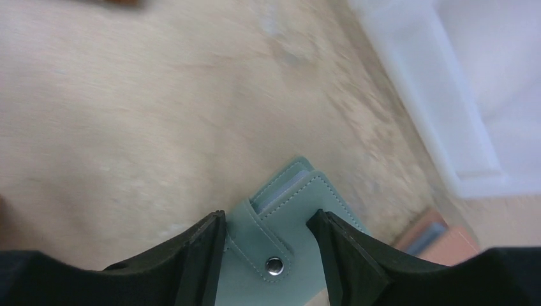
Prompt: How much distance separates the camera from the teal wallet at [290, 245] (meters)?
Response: Around 0.148 meters.

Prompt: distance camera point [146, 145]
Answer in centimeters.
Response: Around 15.1 centimeters.

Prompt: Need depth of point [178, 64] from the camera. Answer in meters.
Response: Around 0.144 meters.

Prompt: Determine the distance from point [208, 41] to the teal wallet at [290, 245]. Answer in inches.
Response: Around 4.6 inches.

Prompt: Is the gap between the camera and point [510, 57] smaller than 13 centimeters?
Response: No.

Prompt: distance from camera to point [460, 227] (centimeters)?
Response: Around 17.6 centimeters.

